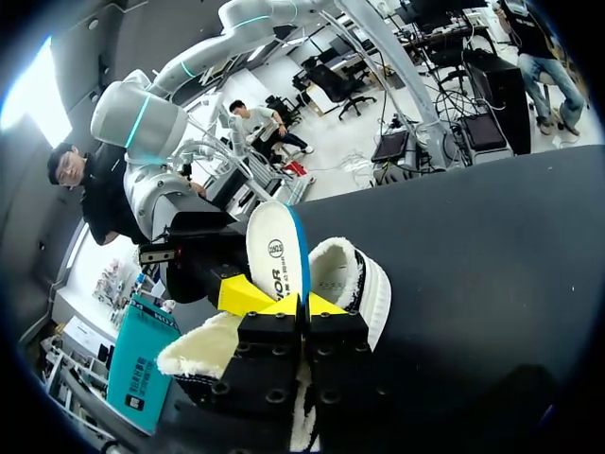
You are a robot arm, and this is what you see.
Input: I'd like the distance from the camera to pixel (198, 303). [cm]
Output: The camera is 39.7 centimetres from pixel (198, 303).
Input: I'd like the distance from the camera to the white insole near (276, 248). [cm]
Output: The camera is 12.7 centimetres from the white insole near (276, 248).
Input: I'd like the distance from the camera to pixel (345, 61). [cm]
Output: The camera is 272.9 centimetres from pixel (345, 61).
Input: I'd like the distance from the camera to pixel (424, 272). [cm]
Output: The camera is 13.9 centimetres from pixel (424, 272).
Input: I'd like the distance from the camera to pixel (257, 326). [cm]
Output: The camera is 7.4 centimetres from pixel (257, 326).
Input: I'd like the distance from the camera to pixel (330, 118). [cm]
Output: The camera is 327.0 centimetres from pixel (330, 118).
